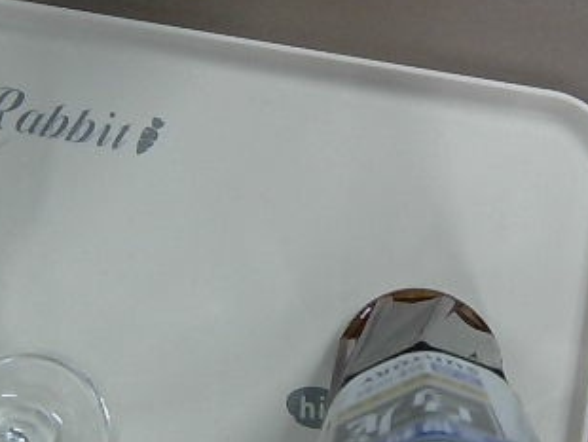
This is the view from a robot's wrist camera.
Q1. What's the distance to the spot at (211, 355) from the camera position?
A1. ~36.7 cm.

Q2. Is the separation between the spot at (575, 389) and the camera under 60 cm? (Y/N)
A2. Y.

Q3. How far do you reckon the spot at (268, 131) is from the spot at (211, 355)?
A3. ~9.5 cm.

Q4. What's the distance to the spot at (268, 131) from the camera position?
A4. ~36.8 cm.

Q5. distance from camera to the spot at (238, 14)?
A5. ~37.3 cm.

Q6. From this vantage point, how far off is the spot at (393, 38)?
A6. ~36.4 cm.

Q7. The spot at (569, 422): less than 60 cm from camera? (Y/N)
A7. Y.

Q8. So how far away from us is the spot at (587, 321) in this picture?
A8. ~34.8 cm.

